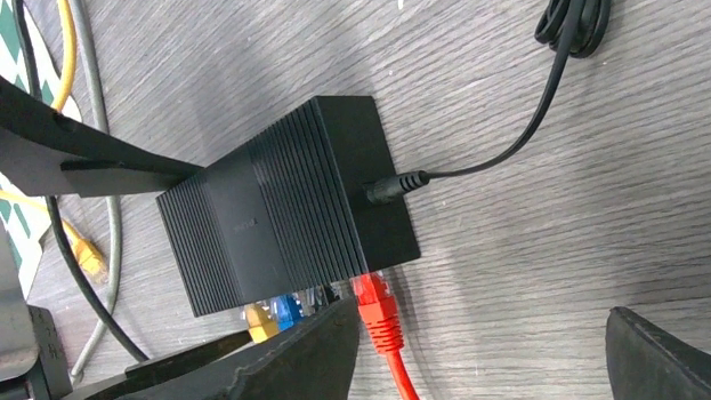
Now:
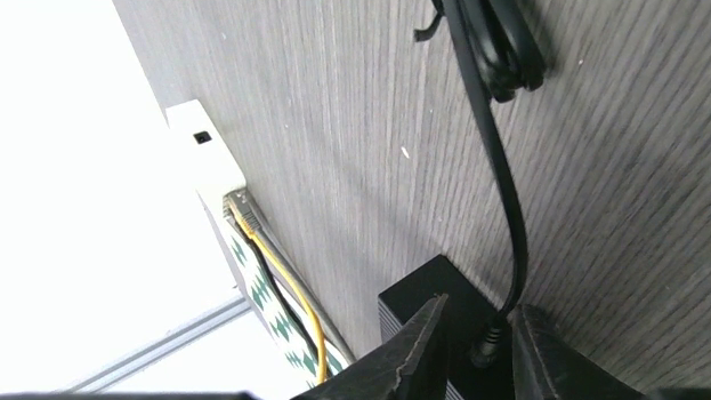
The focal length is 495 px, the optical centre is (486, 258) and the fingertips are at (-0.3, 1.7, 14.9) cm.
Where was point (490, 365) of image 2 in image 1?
[380, 202]
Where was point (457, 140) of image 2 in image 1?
[466, 33]
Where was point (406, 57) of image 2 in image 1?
out of view
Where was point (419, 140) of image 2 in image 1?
[426, 6]
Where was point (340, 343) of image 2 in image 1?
[99, 113]
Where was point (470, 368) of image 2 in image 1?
[364, 197]
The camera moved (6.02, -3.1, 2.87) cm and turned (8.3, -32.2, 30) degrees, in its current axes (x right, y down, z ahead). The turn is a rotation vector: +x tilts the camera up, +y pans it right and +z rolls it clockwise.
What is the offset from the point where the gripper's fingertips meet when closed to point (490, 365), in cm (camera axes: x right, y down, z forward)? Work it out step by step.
In image 1: (380, 202)
Lens distortion: small
Without the rotation = (380, 202) rotated by (-8.3, 32.2, -30) degrees = (659, 259)
Shift in x = 659 - 490 = 169 px
Pixels from centre = 659 - 486 = 173 px
Depth = (focal length * move right - pixels from centre * move ahead) / shift = (495 * 6.02 - 173 * 2.87) / 169 = (2979.9 - 496.51) / 169 = 2483.39 / 169 = 14.7 cm
Right of the camera = (x - centre x) * depth / focal length = (490 - 486) * 14.7 / 495 = 0.1 cm
Down from the camera = (y - centre y) * depth / focal length = (365 - 258) * 14.7 / 495 = 3.2 cm
From the fingertips = (right, down, depth) - fingertips = (0.1, 3.2, 14.7) - (-0.3, 1.7, 14.9) = (0.4, 1.5, -0.2) cm
If I closed now, would that point be between the fingertips? yes
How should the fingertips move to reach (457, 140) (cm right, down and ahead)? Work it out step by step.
In image 1: (466, 33)
Lens distortion: small
Without the rotation = (466, 33) rotated by (-8.3, 32.2, -30) degrees = (646, 67)
Shift in x = 646 - 457 = 189 px
Pixels from centre = 646 - 486 = 160 px
Depth = (focal length * move right - pixels from centre * move ahead) / shift = (495 * 6.02 - 160 * 2.87) / 189 = (2979.9 - 459.2) / 189 = 2520.7 / 189 = 13.3 cm
Right of the camera = (x - centre x) * depth / focal length = (457 - 486) * 13.3 / 495 = -0.8 cm
Down from the camera = (y - centre y) * depth / focal length = (140 - 258) * 13.3 / 495 = -3.2 cm
From the fingertips = (right, down, depth) - fingertips = (-0.8, -3.2, 13.3) - (-0.3, 1.7, 14.9) = (-0.5, -4.9, -1.6) cm
If I closed now, would that point be between the fingertips? no
